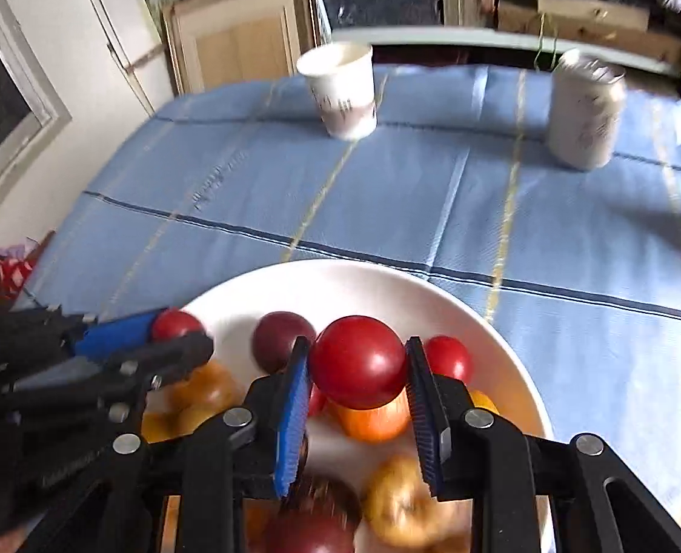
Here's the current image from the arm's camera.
In this photo, of the point at (366,86) and the point at (314,426), the more distant one is the point at (366,86).
In this photo, of the point at (155,171) and the point at (511,63), the more distant one is the point at (511,63).
The depth of the point at (317,197) is 12.5 in.
The camera sees the point at (212,376) at a depth of 7.7 in.
The range from the camera to the point at (637,111) is 10.6 in.
